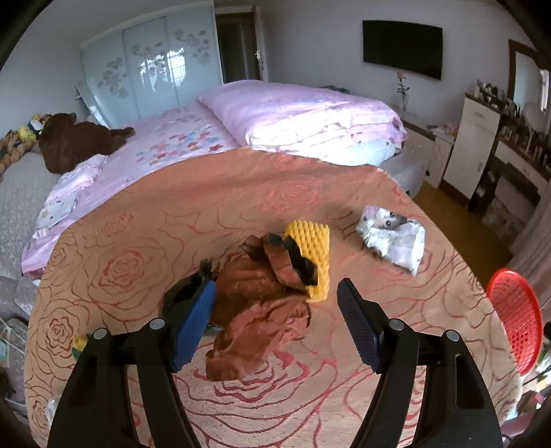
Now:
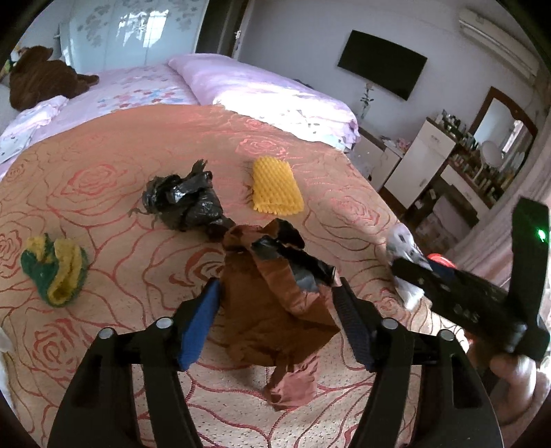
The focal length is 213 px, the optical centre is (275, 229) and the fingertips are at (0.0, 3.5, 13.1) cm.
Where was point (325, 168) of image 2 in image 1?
[366, 203]
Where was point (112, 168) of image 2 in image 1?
[139, 255]
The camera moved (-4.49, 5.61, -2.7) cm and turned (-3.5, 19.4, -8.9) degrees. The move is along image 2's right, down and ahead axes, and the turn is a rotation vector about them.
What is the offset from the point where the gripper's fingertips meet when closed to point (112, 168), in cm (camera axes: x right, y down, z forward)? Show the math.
Match in image 1: (139, 255)
Lens distortion: too large to triangulate
Depth ≈ 17.5 cm
Right of the camera ≈ -18.0 cm
Down from the camera ≈ -6.8 cm
Offset = (right, down, depth) - fingertips = (-18.0, -6.8, 17.5) - (0.0, 3.5, 13.1) = (-18.0, -10.3, 4.4) cm
If I closed now, would that point be between the fingertips? no
